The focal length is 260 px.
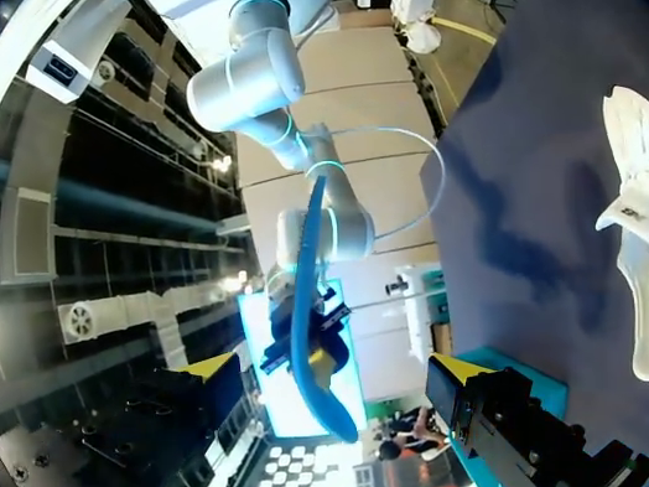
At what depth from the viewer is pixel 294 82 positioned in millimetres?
334

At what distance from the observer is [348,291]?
2.298m

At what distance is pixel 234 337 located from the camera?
6.341 m

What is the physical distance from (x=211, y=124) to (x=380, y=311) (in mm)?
2234

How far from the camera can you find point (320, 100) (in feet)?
7.121

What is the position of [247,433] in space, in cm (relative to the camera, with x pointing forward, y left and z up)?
(531.0, 209.1, -489.0)

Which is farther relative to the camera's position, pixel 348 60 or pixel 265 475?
pixel 265 475

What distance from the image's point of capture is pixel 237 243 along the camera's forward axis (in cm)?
692.1

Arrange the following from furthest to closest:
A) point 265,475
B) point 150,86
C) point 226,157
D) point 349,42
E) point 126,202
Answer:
point 226,157
point 265,475
point 150,86
point 126,202
point 349,42

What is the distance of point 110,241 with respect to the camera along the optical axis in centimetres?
343.6

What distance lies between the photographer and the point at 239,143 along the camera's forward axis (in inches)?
86.86

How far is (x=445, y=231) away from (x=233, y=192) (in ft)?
23.547

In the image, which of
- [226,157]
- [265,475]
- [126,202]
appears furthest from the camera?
[226,157]

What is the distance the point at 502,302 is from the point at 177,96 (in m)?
7.300

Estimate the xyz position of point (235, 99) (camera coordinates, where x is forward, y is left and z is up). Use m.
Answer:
(0.332, 0.132, 0.214)

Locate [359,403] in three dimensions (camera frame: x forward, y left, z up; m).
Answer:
(1.412, -0.215, -0.998)

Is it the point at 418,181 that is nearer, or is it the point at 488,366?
the point at 488,366

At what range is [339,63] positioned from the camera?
2.159 metres

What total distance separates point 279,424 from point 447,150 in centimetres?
177.9

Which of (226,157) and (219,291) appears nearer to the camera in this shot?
(219,291)

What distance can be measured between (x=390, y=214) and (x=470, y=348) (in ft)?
5.178

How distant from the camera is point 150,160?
4436 mm

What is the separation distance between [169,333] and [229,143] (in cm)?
529.3
